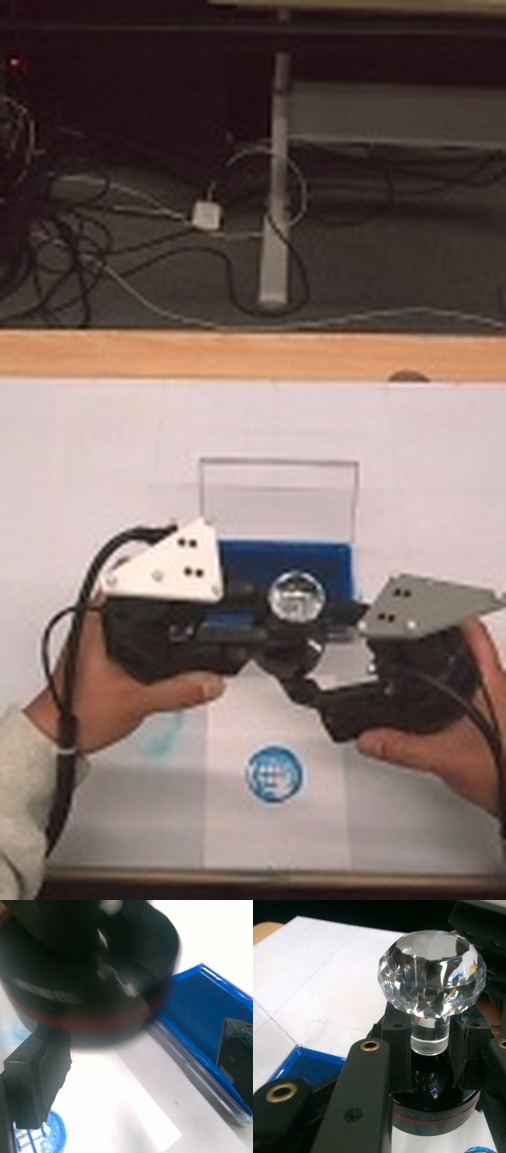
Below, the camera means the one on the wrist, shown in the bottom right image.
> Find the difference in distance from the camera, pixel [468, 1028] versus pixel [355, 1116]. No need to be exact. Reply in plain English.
Around 0.03m, I think.
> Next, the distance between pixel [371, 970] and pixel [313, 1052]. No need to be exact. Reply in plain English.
0.19m
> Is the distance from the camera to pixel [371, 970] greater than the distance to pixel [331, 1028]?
yep
